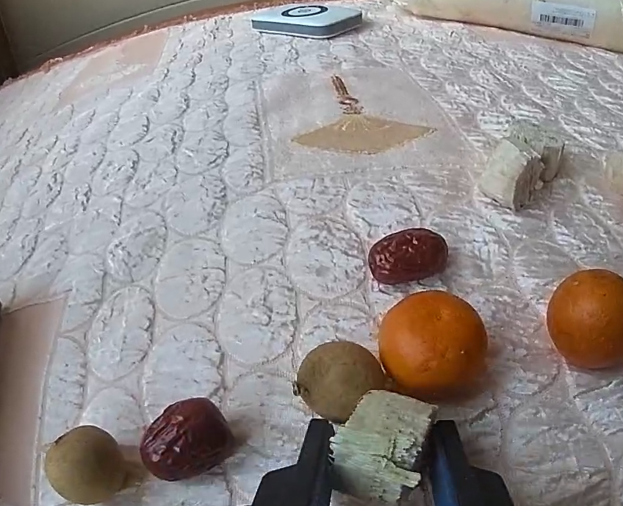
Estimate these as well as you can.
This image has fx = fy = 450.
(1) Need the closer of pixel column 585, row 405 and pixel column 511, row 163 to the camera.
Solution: pixel column 585, row 405
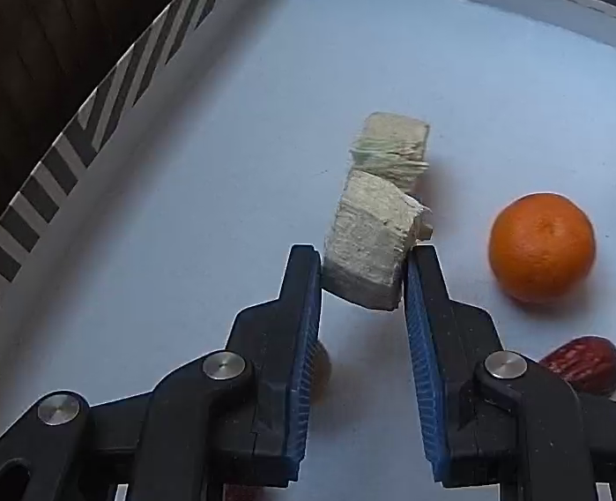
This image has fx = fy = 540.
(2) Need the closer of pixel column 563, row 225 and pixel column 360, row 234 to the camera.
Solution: pixel column 360, row 234
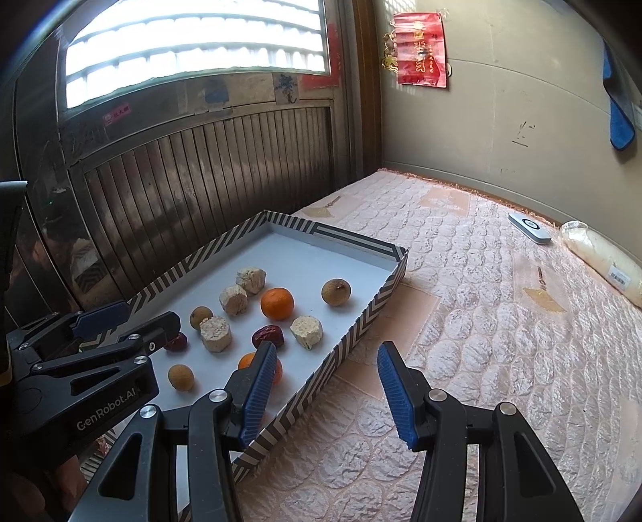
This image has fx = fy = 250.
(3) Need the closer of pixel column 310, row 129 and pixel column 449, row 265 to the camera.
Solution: pixel column 449, row 265
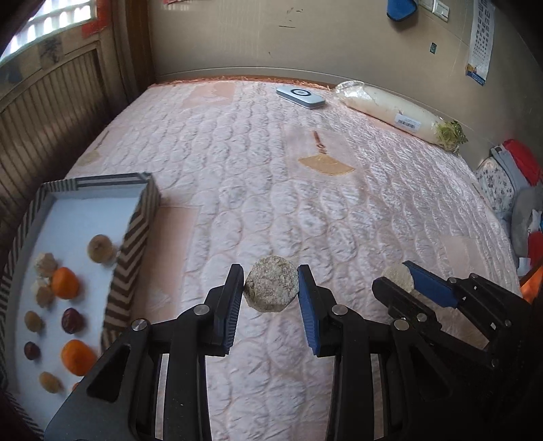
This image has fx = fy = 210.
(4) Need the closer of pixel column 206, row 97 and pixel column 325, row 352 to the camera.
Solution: pixel column 325, row 352
